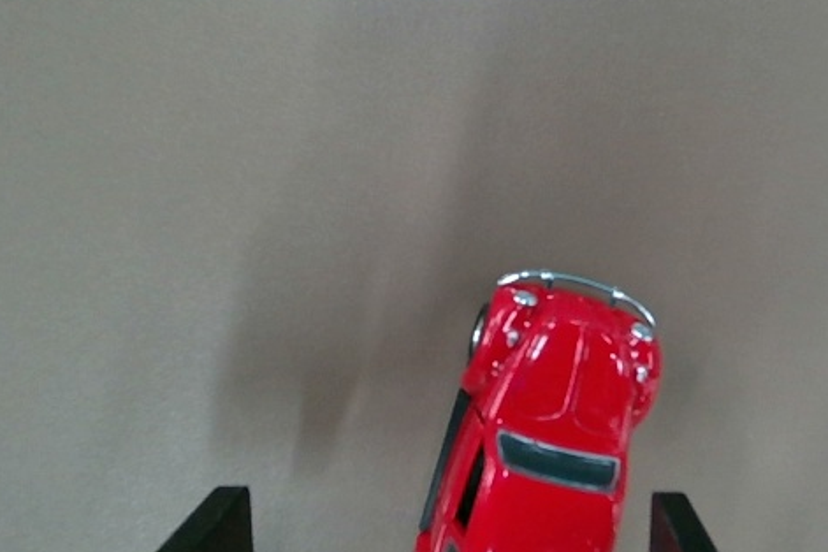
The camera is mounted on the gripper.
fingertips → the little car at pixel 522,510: 0.027 meters
